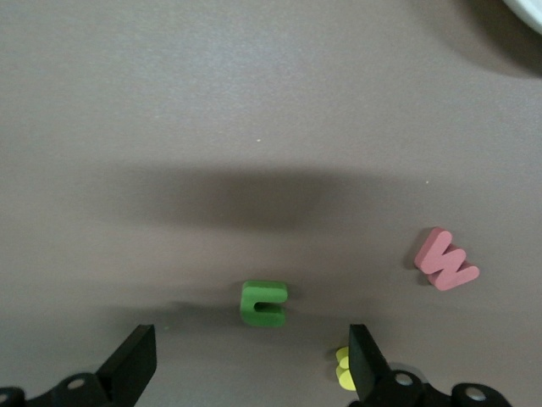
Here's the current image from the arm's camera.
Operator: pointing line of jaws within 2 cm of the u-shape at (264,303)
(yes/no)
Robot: Yes
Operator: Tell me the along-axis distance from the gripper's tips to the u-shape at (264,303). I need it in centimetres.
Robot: 2 cm
